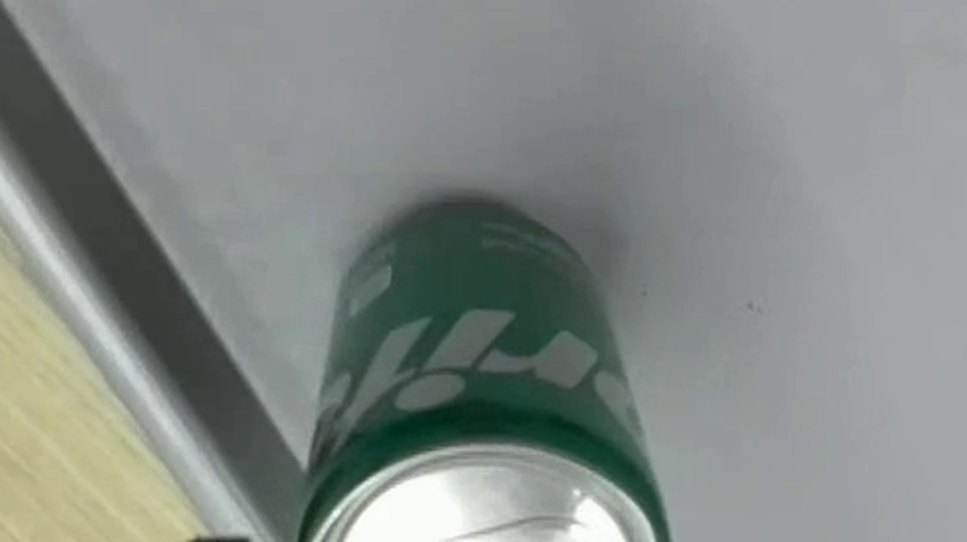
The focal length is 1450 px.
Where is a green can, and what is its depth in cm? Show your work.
Pixel: (487, 517)
Edges: (310, 476), (652, 476)
Size in the image = 652 − 310 = 342 px
True size ≈ 4.9 cm
Depth = focal length × true size / size in the image = 1450 × 4.9 / 342 = 20.8 cm
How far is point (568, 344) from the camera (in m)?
0.23
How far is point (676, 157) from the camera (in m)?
0.29
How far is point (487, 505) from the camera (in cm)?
20.3
